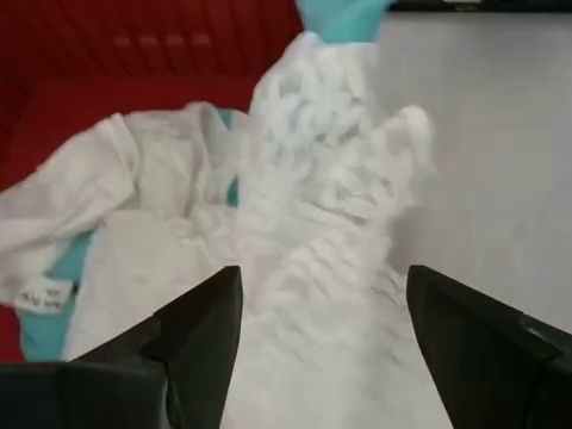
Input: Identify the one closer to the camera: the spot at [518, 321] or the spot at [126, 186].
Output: spot at [518, 321]
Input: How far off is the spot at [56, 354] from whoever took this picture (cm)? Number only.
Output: 35.4
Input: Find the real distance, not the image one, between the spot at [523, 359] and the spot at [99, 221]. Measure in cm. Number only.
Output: 41.7
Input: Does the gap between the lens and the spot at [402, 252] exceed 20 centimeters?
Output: Yep.
